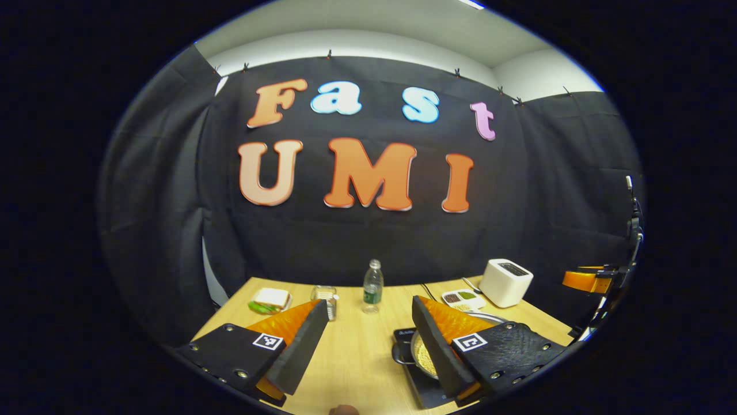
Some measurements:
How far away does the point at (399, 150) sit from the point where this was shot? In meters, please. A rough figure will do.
~0.76 meters.
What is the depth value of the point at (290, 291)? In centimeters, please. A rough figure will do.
~63 centimeters.
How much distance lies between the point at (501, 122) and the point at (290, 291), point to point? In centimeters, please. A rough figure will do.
~154 centimeters.
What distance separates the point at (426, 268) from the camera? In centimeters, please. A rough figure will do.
~87 centimeters.
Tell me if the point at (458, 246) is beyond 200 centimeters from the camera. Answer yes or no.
No.
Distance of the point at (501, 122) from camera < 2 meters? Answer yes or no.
Yes.
